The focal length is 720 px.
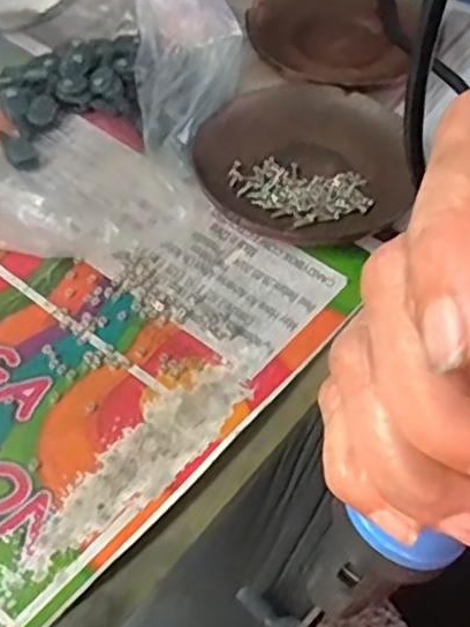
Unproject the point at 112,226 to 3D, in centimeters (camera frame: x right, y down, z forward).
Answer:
(-6.0, -4.2, 36.7)

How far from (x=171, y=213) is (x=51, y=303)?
0.255 ft

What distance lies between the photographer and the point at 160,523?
0.270 metres

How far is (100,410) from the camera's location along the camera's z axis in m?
0.304

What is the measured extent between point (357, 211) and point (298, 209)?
29 mm

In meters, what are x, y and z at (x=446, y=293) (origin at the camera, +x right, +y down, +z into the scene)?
(0.034, -0.003, 0.116)

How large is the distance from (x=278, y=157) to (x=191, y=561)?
0.222 m

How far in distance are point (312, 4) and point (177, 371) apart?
0.270 m

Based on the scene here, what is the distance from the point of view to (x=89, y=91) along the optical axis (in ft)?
1.382

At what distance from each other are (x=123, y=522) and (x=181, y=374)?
71mm

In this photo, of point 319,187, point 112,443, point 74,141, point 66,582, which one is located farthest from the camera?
point 74,141

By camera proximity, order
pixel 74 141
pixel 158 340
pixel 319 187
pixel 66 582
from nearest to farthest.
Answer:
pixel 66 582, pixel 158 340, pixel 319 187, pixel 74 141

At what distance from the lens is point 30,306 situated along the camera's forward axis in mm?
341

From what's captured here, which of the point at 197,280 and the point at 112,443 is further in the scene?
the point at 197,280

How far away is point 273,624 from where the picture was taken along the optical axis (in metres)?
0.233

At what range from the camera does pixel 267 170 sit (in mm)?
382

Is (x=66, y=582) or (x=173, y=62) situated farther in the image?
(x=173, y=62)

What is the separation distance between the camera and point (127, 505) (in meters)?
0.274

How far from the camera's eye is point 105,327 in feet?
1.087

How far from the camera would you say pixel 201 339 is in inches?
12.83

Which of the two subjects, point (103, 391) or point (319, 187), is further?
point (319, 187)

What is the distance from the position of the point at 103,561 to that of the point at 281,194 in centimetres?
19.7

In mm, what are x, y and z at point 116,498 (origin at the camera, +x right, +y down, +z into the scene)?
(-45, 72, 276)
